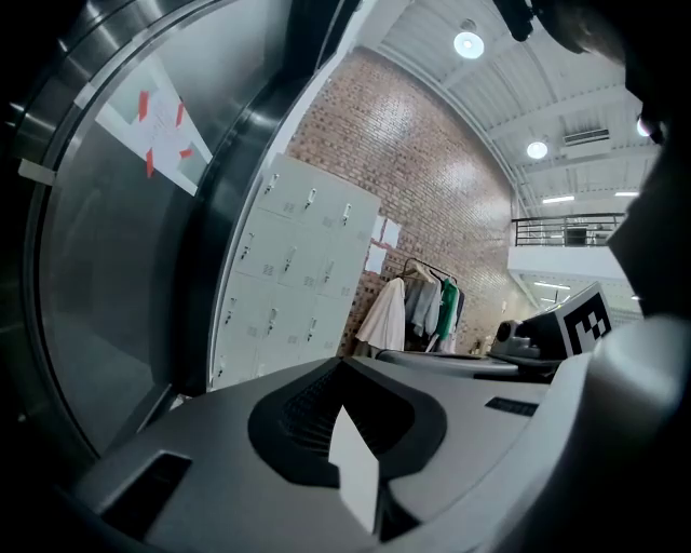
> Locate any lockers with one point.
(292, 281)
